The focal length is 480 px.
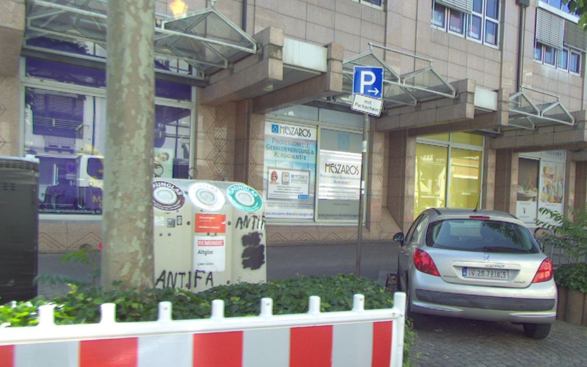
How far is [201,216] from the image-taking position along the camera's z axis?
18.3 ft

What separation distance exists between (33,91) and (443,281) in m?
9.11

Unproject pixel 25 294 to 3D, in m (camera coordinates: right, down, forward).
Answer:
(-2.57, 1.03, 4.63)

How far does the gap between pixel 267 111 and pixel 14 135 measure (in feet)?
18.7

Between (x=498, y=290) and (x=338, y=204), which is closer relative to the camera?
(x=498, y=290)

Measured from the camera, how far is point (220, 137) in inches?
496

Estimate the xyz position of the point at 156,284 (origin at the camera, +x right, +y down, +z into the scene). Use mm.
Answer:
(-1500, 1064, 5285)

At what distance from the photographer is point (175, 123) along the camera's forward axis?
39.4ft

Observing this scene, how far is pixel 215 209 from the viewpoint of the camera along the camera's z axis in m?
5.69

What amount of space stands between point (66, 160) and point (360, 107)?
7.00m

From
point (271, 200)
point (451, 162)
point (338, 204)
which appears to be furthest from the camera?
point (451, 162)

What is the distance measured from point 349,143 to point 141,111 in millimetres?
12334

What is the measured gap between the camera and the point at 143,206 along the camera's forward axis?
279 centimetres

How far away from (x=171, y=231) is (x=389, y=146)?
11.1 meters

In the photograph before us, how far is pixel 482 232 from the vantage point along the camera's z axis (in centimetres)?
552

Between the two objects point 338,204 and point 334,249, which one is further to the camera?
point 338,204

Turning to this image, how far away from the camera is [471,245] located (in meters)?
5.45

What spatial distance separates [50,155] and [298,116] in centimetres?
606

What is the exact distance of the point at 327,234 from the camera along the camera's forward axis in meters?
13.5

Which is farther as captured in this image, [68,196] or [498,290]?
[68,196]

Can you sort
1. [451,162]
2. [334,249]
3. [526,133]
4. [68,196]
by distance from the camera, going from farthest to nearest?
[451,162] > [526,133] > [334,249] > [68,196]

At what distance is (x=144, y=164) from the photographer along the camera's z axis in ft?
8.97

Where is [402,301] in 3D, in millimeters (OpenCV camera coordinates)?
(1392, 1445, 6072)
